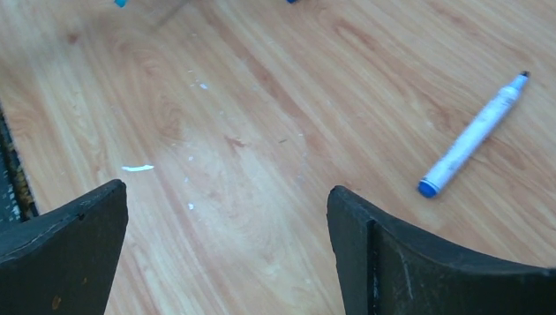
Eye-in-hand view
closest between the spot at (210, 99) and the spot at (498, 124) ... The spot at (498, 124)
the spot at (249, 192) distance from viewpoint ... 33.9 cm
estimated depth of the spot at (302, 213) ... 32.6 cm
the spot at (320, 86) depth estimate ... 36.6 cm
